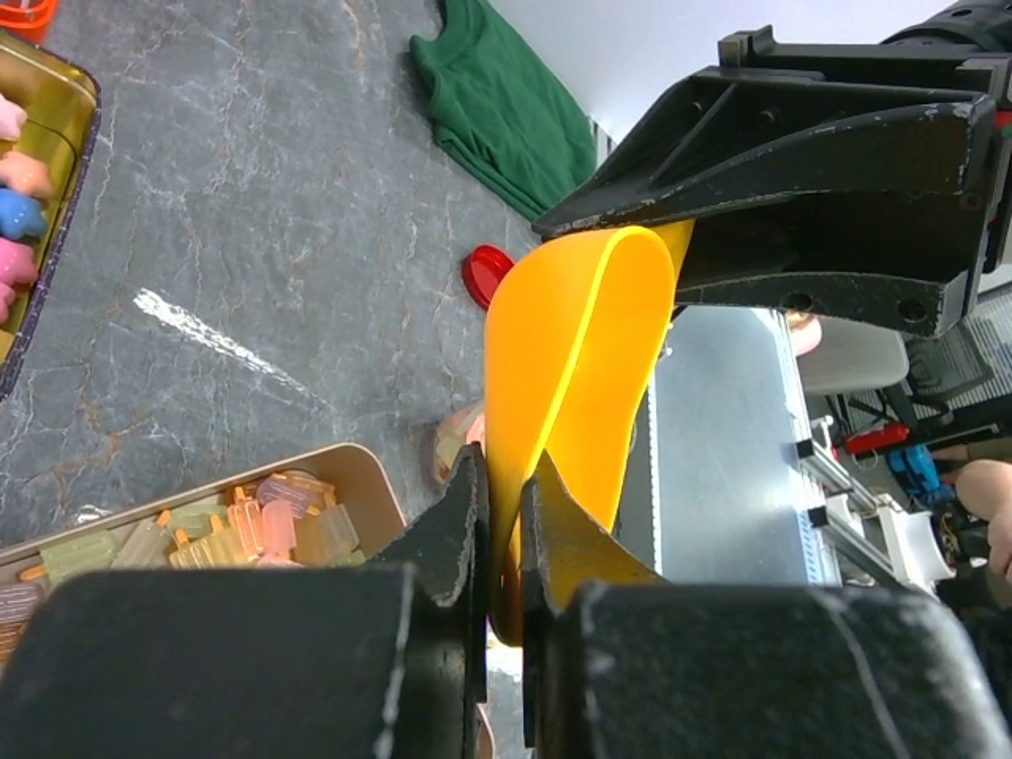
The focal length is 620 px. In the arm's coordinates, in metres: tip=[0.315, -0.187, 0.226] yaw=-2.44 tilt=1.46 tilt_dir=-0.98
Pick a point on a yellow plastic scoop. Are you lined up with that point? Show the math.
Yellow plastic scoop: at (581, 312)
Going straight down, the gripper lands at: (200, 600)
Offset right in the image ≈ -0.004 m
Offset up in the image ≈ 0.025 m
Image right, in the arm's axes = (cos(yaw), sin(yaw)) = (cos(-2.44), sin(-2.44)) = (-0.764, -0.645)
Image up, in the arm's axes = (-sin(yaw), cos(yaw)) = (0.645, -0.764)
Move = offset right × image right + offset up × image up = -0.004 × (-0.764, -0.645) + 0.025 × (0.645, -0.764) = (0.019, -0.017) m
New position = tip + move = (0.315, -0.187) + (0.019, -0.017) = (0.334, -0.204) m
Length of the move = √(0.019² + (-0.017)²) = 0.025 m
Lined up (within 0.02 m)? 0.025 ≥ 0.02, so no
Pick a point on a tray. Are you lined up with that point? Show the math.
Tray: at (57, 94)
Going straight down, the gripper lands at: (200, 600)
Offset right in the image ≈ -0.129 m
Offset up in the image ≈ 0.203 m
Image right, in the arm's axes = (cos(yaw), sin(yaw)) = (cos(-2.44), sin(-2.44)) = (-0.764, -0.645)
Image up, in the arm's axes = (-sin(yaw), cos(yaw)) = (0.645, -0.764)
Move = offset right × image right + offset up × image up = -0.129 × (-0.764, -0.645) + 0.203 × (0.645, -0.764) = (0.229, -0.072) m
New position = tip + move = (0.315, -0.187) + (0.229, -0.072) = (0.544, -0.259) m
Length of the move = √(0.229² + (-0.072)²) = 0.240 m
Lined up (within 0.02 m)? 0.240 ≥ 0.02, so no
